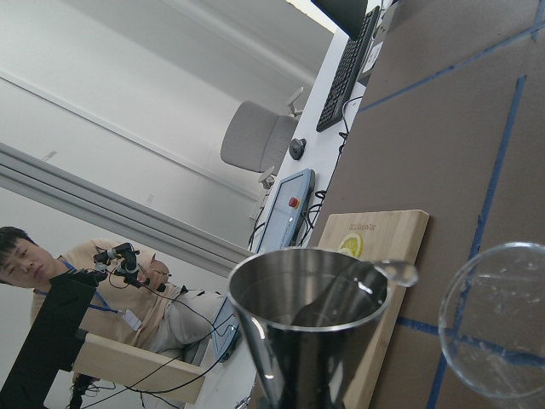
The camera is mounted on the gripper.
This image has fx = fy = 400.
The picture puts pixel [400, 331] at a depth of 474 millimeters.
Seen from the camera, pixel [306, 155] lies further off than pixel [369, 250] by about 775 millimeters.
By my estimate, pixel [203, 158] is 2761 millimeters from the camera.
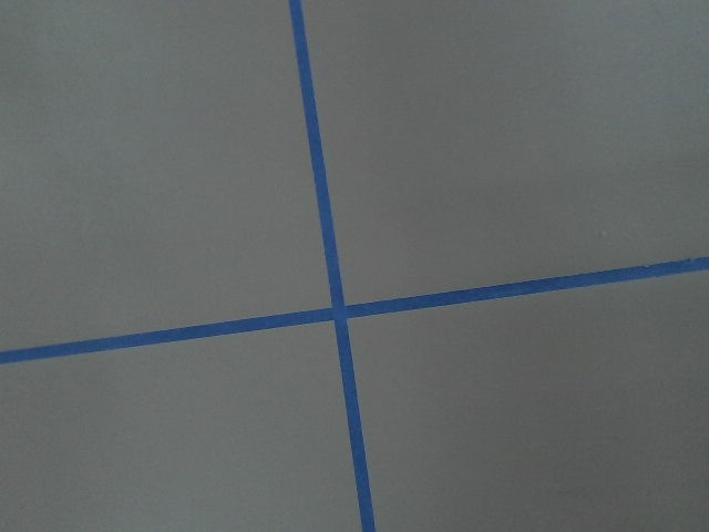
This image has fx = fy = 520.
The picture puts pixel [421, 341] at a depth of 394 millimeters.
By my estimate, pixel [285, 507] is 395 millimeters from the camera.
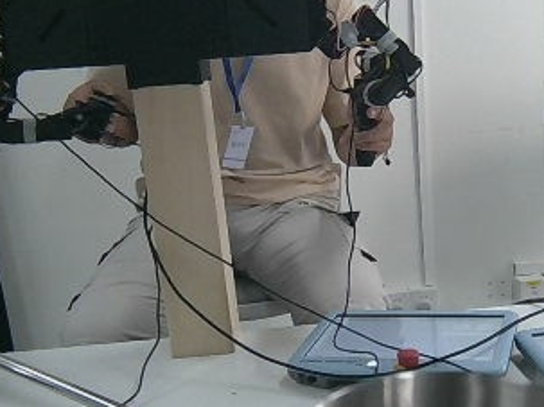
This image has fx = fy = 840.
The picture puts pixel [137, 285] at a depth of 1485 millimeters.
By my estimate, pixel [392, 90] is 1237 millimeters from the camera.
